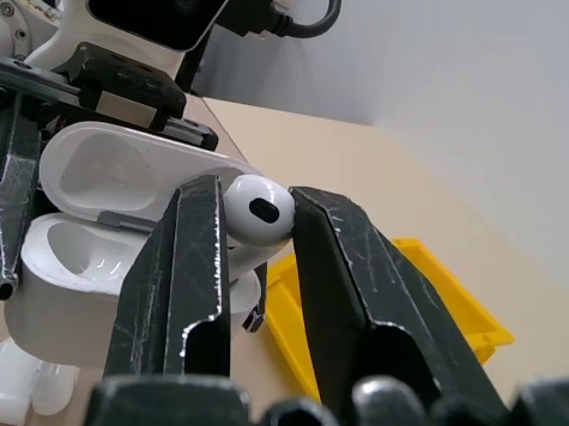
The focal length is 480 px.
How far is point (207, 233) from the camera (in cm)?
7.3
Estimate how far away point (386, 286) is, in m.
0.07
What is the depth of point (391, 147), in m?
0.88
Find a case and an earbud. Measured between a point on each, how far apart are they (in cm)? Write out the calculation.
Case: at (103, 241), depth ≈ 10.9 cm
Earbud: at (259, 208), depth ≈ 9.4 cm
Offset across the image ≈ 3.6 cm
Depth offset = 10.9 − 9.4 = 1.5 cm
Distance = √(offset across the image² + depth offset²) = √(3.6² + 1.5²) = 3.9 cm
